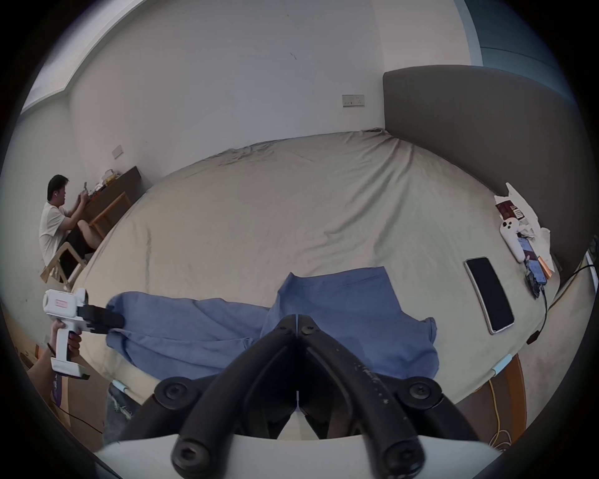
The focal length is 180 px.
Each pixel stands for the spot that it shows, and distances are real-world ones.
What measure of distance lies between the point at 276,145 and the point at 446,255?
3.711ft

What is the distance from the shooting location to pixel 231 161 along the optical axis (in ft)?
3.17

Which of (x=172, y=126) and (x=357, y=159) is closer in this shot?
(x=357, y=159)

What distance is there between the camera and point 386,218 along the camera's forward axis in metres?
0.38

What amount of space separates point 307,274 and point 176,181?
117.4 centimetres

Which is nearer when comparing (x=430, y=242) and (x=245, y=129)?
(x=430, y=242)

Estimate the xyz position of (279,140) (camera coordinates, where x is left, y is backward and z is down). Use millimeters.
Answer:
(148, -1179, -736)

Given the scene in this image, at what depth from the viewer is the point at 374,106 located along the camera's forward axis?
1039mm

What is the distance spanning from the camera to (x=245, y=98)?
0.97 meters

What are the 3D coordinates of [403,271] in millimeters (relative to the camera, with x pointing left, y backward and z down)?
(-180, -270, 54)

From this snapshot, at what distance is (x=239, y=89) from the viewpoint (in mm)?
919

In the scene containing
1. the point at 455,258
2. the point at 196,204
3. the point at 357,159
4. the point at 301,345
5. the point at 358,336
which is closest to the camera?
the point at 301,345

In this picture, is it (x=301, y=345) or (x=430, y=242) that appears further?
(x=430, y=242)

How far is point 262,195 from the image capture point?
0.54 meters

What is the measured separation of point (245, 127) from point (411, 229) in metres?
1.31

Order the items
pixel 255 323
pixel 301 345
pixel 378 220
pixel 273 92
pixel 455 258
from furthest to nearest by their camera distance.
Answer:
pixel 273 92, pixel 378 220, pixel 455 258, pixel 255 323, pixel 301 345

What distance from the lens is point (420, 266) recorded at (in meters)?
0.27

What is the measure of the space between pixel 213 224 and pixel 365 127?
4.395 feet

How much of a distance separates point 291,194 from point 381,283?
36.8 centimetres

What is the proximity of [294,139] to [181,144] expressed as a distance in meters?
0.95

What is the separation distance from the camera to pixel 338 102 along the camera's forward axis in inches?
40.84

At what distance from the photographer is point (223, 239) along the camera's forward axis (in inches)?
16.00

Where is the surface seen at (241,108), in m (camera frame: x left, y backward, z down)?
(0.428, -1.021, -0.968)
